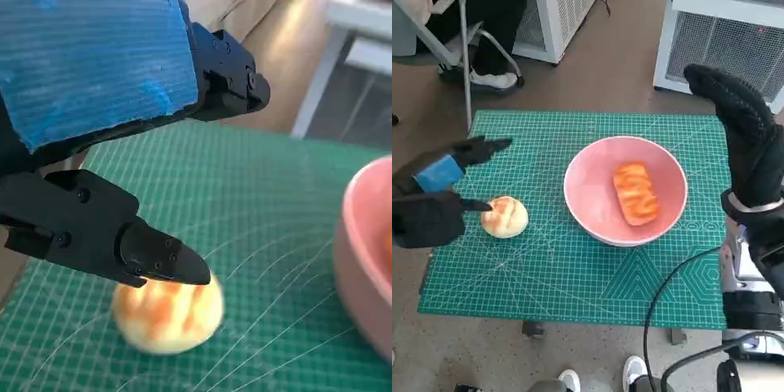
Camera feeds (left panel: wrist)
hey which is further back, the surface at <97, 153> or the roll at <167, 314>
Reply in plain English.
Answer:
The surface at <97, 153> is more distant.
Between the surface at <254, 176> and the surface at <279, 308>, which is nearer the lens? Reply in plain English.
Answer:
The surface at <279, 308>, it seems.
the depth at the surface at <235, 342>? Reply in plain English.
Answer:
240 millimeters from the camera.
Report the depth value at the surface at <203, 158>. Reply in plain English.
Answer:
Depth: 384 millimeters.
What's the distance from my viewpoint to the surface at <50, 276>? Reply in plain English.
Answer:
Roughly 260 millimeters.
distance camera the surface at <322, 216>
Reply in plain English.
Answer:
It's about 341 millimeters away.
